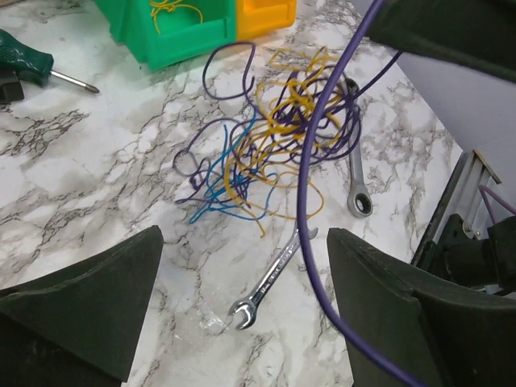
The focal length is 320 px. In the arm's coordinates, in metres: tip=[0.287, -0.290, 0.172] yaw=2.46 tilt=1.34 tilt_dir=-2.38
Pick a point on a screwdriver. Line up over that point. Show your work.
Screwdriver: at (31, 64)
Going straight down, the gripper lands at: (167, 285)
Gap right in the image ≈ -0.136 m
Gap up in the image ≈ 0.157 m
Image right, in the arm's axes = (cos(yaw), sin(yaw)) = (cos(2.46), sin(2.46)) = (-0.777, 0.630)
Image up, in the arm's axes = (-sin(yaw), cos(yaw)) = (-0.630, -0.777)
Move = gap right × image right + gap up × image up = -0.136 × (-0.777, 0.630) + 0.157 × (-0.630, -0.777) = (0.007, -0.208) m
New position = tip + move = (0.287, -0.290) + (0.007, -0.208) = (0.294, -0.498) m
Distance to move = √(0.007² + (-0.208)²) = 0.208 m
Lined up before moving (within 0.02 m)? 0.208 ≥ 0.02, so no
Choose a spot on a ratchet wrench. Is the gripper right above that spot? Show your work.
Ratchet wrench: at (247, 304)
Going straight down, the gripper lands at: (167, 285)
Gap right in the image ≈ 0.077 m
Gap up in the image ≈ -0.012 m
Image right, in the arm's axes = (cos(yaw), sin(yaw)) = (cos(2.46), sin(2.46)) = (-0.777, 0.630)
Image up, in the arm's axes = (-sin(yaw), cos(yaw)) = (-0.630, -0.777)
Move = gap right × image right + gap up × image up = 0.077 × (-0.777, 0.630) + (-0.012) × (-0.630, -0.777) = (-0.052, 0.058) m
New position = tip + move = (0.287, -0.290) + (-0.052, 0.058) = (0.235, -0.232) m
Distance to move = √((-0.052)² + 0.058²) = 0.078 m
Lined up (within 0.02 m)? 0.078 ≥ 0.02, so no
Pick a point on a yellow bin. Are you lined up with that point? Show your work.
Yellow bin: at (259, 16)
Going straight down, the gripper lands at: (167, 285)
Gap right in the image ≈ 0.059 m
Gap up in the image ≈ 0.316 m
Image right, in the arm's axes = (cos(yaw), sin(yaw)) = (cos(2.46), sin(2.46)) = (-0.777, 0.630)
Image up, in the arm's axes = (-sin(yaw), cos(yaw)) = (-0.630, -0.777)
Move = gap right × image right + gap up × image up = 0.059 × (-0.777, 0.630) + 0.316 × (-0.630, -0.777) = (-0.245, -0.208) m
New position = tip + move = (0.287, -0.290) + (-0.245, -0.208) = (0.042, -0.498) m
Distance to move = √((-0.245)² + (-0.208)²) = 0.321 m
Lined up (within 0.02 m)? 0.321 ≥ 0.02, so no
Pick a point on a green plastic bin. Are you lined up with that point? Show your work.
Green plastic bin: at (185, 38)
Going straight down, the gripper lands at: (167, 285)
Gap right in the image ≈ -0.023 m (as if seen from straight overhead; perspective puts the point's pixel right of the landing spot)
Gap up in the image ≈ 0.234 m
Image right, in the arm's axes = (cos(yaw), sin(yaw)) = (cos(2.46), sin(2.46)) = (-0.777, 0.630)
Image up, in the arm's axes = (-sin(yaw), cos(yaw)) = (-0.630, -0.777)
Move = gap right × image right + gap up × image up = -0.023 × (-0.777, 0.630) + 0.234 × (-0.630, -0.777) = (-0.130, -0.196) m
New position = tip + move = (0.287, -0.290) + (-0.130, -0.196) = (0.157, -0.486) m
Distance to move = √((-0.130)² + (-0.196)²) = 0.235 m
Lined up (within 0.02 m)? 0.235 ≥ 0.02, so no
